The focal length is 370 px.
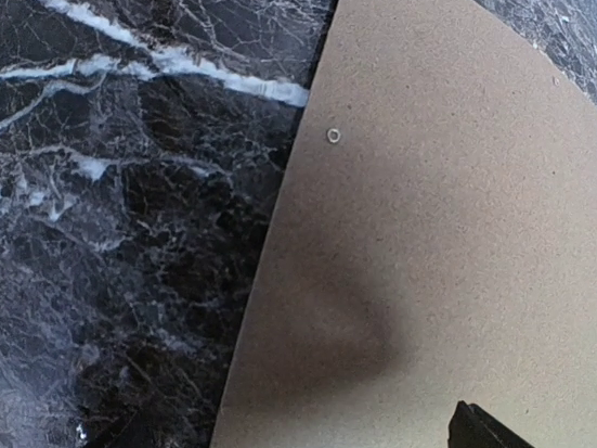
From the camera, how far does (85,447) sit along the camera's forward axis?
0.064m

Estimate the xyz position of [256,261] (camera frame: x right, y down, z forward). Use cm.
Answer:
(-1.2, 1.1, 10.5)

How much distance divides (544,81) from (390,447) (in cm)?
17.6

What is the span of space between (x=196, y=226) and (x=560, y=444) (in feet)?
0.691

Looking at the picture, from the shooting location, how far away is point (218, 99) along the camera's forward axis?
0.343 feet

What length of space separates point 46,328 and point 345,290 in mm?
90

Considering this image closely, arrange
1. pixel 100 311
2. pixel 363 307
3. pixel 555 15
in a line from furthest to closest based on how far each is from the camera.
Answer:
pixel 555 15, pixel 363 307, pixel 100 311

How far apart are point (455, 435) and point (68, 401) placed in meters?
0.112

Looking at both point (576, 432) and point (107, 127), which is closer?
point (107, 127)

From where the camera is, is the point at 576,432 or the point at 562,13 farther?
the point at 562,13

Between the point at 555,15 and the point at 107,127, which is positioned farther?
the point at 555,15

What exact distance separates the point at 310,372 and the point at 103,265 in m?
0.068

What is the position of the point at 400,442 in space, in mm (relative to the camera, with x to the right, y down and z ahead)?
(36, 77, 113)

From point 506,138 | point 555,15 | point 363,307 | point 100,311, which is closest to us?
point 100,311

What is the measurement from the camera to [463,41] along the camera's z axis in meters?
0.133

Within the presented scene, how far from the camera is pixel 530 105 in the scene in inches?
5.55

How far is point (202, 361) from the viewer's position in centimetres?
9.9

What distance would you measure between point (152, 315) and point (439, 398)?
0.102 metres

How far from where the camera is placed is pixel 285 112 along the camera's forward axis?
0.110 m

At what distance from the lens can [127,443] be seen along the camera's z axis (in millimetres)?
74

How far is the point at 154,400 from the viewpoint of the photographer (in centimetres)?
9.4

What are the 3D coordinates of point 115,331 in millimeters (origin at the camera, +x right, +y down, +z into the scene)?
(-51, 30, 92)

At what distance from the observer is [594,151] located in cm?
15.6
